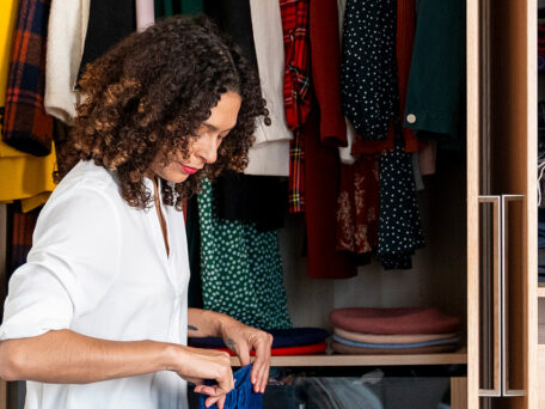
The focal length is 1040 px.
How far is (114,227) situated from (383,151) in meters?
0.91

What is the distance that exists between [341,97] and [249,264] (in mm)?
468

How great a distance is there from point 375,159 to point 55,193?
0.98 m

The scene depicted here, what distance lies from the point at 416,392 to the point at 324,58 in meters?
0.76

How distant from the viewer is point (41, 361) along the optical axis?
1.41 meters

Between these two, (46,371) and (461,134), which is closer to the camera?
(46,371)

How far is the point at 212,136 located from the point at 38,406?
472mm

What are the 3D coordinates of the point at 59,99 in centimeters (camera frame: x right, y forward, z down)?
(-45, 232, -22)

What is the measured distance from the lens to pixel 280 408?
7.41 ft

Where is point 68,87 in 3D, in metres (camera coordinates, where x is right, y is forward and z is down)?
(-0.43, 2.33, -0.25)

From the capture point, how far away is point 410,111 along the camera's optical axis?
2177 millimetres

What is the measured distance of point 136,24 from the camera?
2.35 meters

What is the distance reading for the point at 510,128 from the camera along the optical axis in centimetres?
204

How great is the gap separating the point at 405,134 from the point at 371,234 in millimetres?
265

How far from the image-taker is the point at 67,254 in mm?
1478

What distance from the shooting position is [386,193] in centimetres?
232

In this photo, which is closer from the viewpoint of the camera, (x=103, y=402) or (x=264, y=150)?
(x=103, y=402)

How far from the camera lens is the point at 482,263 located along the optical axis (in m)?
1.99

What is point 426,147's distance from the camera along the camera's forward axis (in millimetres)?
2331

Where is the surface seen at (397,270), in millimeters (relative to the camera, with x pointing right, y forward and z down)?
(329, 2741, 175)
